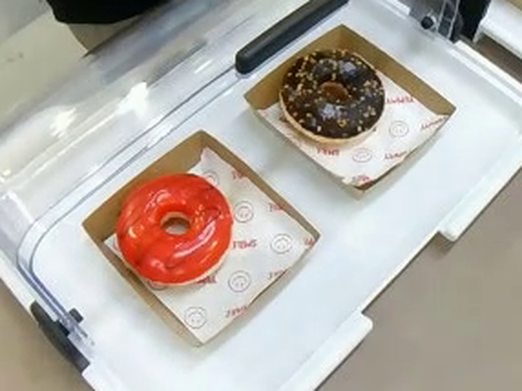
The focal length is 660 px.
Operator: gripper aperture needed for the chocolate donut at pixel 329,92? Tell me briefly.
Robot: I'd estimate 0.092 metres.
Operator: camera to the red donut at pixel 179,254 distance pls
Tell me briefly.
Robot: 0.482 metres from the camera.
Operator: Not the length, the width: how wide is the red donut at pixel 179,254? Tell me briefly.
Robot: Just about 0.088 metres.
